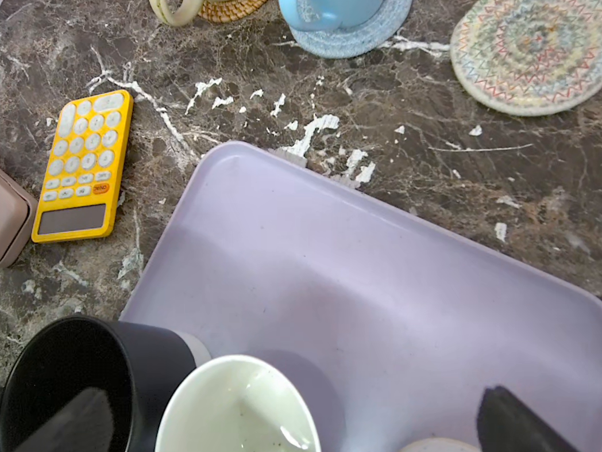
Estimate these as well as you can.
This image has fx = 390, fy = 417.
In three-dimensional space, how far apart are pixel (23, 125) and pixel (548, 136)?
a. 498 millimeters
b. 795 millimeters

a

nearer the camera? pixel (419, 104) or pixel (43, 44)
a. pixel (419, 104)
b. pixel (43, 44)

a

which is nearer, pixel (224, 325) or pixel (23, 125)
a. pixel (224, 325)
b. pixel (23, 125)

a

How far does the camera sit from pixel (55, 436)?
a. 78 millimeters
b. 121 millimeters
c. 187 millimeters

a

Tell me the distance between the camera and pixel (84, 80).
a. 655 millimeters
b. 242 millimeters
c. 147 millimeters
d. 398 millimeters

d

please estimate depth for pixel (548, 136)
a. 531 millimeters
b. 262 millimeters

b

